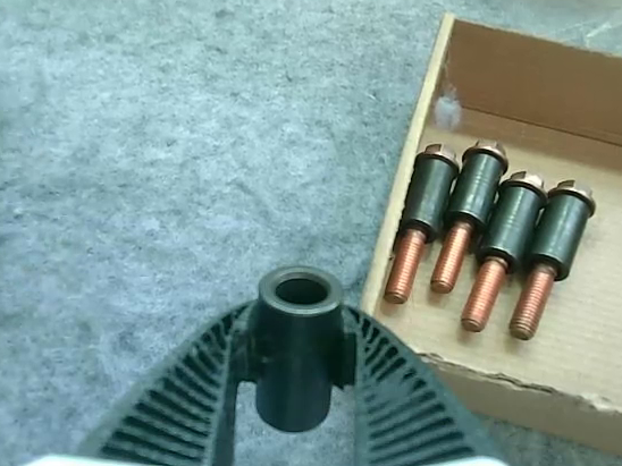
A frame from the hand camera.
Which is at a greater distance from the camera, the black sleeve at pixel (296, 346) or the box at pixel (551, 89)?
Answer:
The box
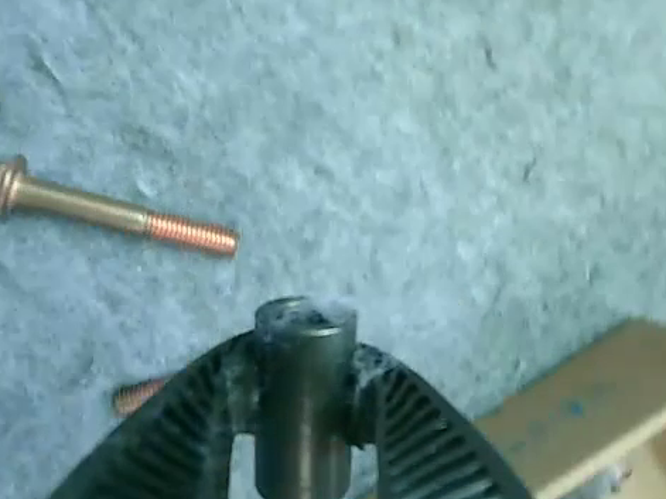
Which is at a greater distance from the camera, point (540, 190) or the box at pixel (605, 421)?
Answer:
Point (540, 190)
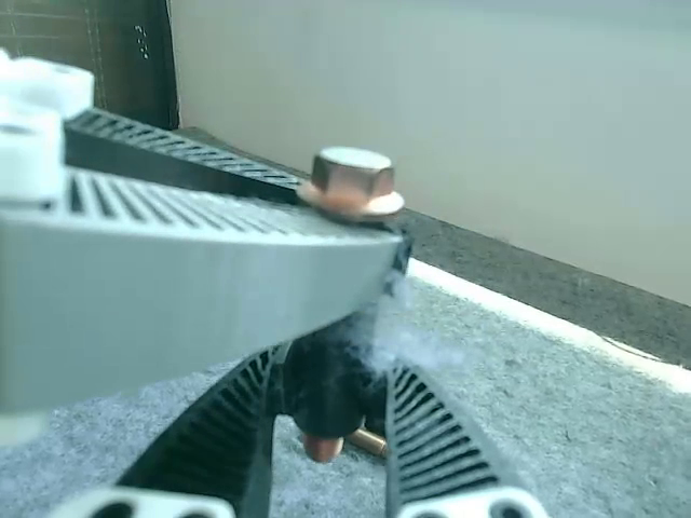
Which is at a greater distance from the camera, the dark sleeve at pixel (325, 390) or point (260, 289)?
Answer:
The dark sleeve at pixel (325, 390)
